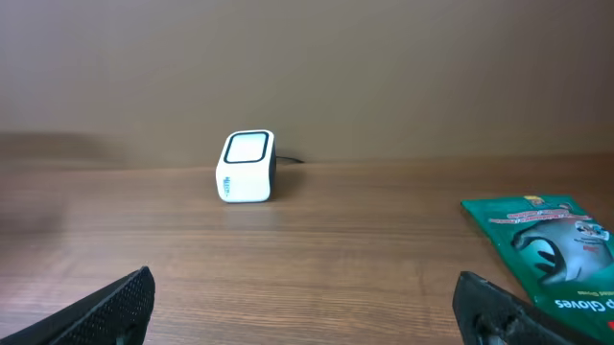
Prompt: How far to the side of the end effector does the green packet at <553, 243> lie? No need to be exact.
Response: Right: 275 millimetres.

Prompt: How far forward is the green packet at <553, 243>, measured from the fingertips along where the gripper points? No need to be exact.
Response: 208 millimetres.

